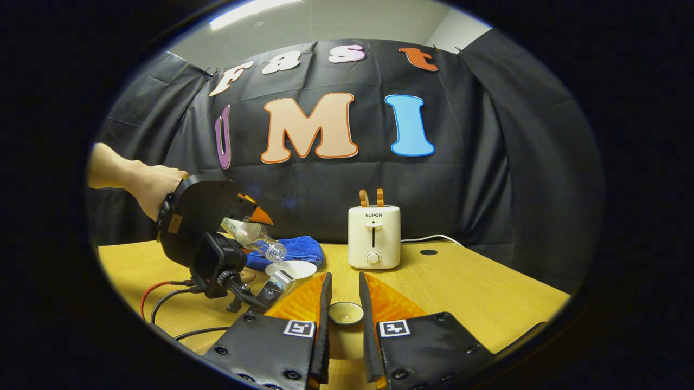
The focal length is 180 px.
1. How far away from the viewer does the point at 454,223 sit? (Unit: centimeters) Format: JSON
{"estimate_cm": 56.9}
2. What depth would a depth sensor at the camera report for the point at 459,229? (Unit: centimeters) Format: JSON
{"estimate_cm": 56.6}
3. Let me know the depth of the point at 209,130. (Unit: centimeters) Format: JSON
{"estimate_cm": 66.6}
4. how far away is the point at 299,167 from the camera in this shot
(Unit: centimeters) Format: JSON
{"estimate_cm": 62.3}
